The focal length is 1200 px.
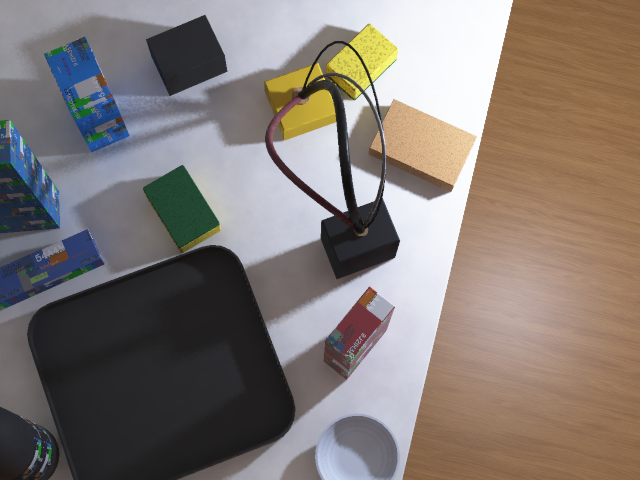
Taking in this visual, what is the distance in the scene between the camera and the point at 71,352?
1.670 metres

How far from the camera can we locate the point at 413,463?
2.259 meters

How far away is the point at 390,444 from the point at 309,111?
0.484 meters

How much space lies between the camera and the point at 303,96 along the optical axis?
1.713 metres

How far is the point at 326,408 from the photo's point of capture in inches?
65.23

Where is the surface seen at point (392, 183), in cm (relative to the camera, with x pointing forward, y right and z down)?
(174.0, 10.5, -8.2)

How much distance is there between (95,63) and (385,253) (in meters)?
0.469

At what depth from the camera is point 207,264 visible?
67.07 inches

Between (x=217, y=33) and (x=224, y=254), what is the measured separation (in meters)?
0.342

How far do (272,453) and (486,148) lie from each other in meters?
0.996

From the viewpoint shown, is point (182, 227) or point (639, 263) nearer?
point (182, 227)

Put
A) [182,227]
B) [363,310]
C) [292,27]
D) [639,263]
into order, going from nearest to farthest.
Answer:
[363,310]
[182,227]
[292,27]
[639,263]

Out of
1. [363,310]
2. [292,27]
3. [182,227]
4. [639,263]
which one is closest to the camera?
[363,310]

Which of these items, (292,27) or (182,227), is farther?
(292,27)

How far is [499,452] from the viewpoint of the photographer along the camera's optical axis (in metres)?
2.266

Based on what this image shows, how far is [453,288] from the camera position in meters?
2.345

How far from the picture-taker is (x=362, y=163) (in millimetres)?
1747

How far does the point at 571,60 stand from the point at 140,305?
1.189m

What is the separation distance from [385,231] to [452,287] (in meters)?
0.755

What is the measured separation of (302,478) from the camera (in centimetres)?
163.2

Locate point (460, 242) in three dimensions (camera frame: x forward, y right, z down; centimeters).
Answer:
(236.8, 27.7, 0.5)

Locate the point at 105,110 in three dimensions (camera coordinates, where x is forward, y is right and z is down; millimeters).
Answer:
(1632, -292, -176)

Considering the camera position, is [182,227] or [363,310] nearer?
[363,310]
